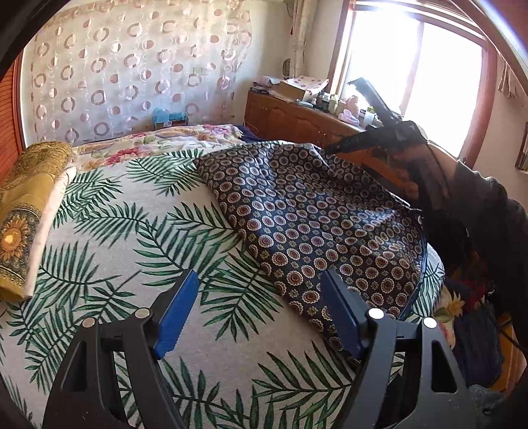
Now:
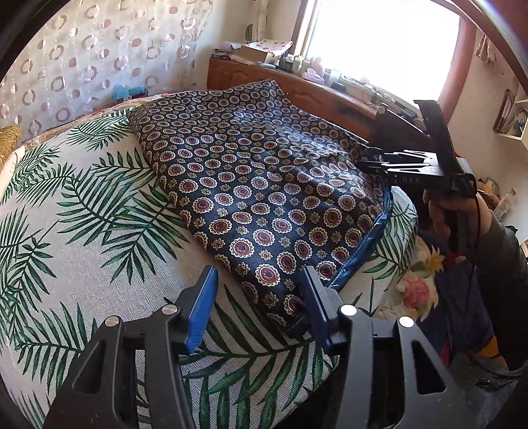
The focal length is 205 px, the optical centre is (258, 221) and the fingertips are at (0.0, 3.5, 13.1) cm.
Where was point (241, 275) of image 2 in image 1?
[332, 333]
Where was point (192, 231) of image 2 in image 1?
[286, 299]
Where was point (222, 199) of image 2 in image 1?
[307, 272]
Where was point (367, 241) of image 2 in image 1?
[410, 302]
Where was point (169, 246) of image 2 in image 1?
[266, 310]
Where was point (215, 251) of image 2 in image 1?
[310, 317]
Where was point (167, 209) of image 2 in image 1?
[259, 275]
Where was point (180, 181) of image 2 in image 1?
[272, 253]
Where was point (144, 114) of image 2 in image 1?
[217, 167]
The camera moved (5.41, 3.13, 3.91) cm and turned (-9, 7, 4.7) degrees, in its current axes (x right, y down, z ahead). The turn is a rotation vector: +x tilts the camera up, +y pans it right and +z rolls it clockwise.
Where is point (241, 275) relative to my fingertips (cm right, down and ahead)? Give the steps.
Match in image 1: (332, 333)
Lens distortion: too large to triangulate
Depth: about 12.0 cm
Right of the camera = (x - centre x) * depth / focal length = (241 - 258) * 12.0 / 205 = -1.0 cm
Down from the camera = (y - centre y) * depth / focal length = (275 - 221) * 12.0 / 205 = 3.2 cm
Offset = (right, down, depth) - fingertips = (-1.0, 3.2, 12.0) - (0.0, 3.5, 13.1) = (-1.0, -0.3, -1.1) cm
Between the fingers? yes
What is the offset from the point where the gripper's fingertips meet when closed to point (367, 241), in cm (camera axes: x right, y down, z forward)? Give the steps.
Match in image 1: (410, 302)
Lens distortion: too large to triangulate
Depth: about 14.6 cm
Right of the camera: about 8.6 cm
Down from the camera: about 1.6 cm
Offset = (right, down, depth) - fingertips = (8.6, 1.6, 14.6) - (0.0, 3.5, 13.1) = (8.6, -1.9, 1.5) cm
Between the fingers? no
